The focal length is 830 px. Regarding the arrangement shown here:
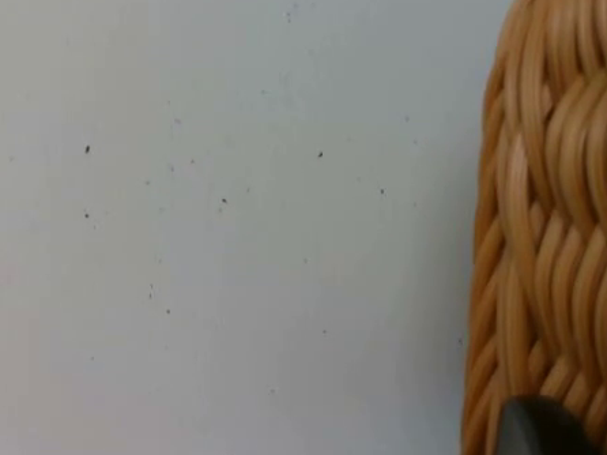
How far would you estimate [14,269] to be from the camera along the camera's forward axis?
0.178m

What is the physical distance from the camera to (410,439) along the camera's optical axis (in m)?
0.234

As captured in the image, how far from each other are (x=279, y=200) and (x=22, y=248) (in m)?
0.062

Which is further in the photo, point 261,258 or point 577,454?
point 261,258

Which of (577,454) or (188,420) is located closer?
(577,454)

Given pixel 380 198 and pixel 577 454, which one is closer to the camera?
pixel 577 454

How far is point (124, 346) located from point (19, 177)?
1.80 inches

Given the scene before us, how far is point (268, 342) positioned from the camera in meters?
0.209

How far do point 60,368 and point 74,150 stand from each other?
0.049 meters

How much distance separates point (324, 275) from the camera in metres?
0.215

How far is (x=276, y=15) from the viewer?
203 mm

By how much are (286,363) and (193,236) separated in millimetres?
41

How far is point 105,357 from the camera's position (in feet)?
0.629

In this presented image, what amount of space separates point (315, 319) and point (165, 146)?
2.32 inches

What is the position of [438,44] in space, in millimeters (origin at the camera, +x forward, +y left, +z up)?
(228, -37, 50)

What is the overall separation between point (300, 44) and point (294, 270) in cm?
5.6

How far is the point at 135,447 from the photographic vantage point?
0.646 ft

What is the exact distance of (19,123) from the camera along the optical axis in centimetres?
17.7

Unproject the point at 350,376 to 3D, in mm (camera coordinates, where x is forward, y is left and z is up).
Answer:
(222, -12, -40)

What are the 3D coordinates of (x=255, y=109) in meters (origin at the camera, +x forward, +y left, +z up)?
(0.202, 0.012, 0.029)

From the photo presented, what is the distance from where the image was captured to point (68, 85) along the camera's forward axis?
0.182 meters
